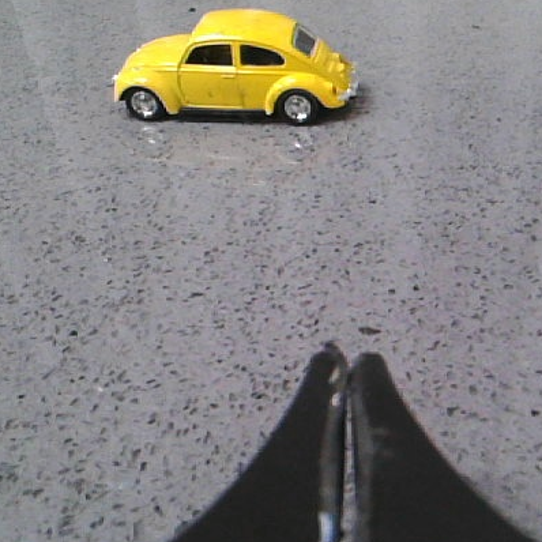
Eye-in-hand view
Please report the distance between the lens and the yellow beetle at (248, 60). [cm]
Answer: Maybe 29.0 cm.
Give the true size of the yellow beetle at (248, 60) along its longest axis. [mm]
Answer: I'd say 104 mm.
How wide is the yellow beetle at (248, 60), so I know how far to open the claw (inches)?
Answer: Close to 1.8 in.
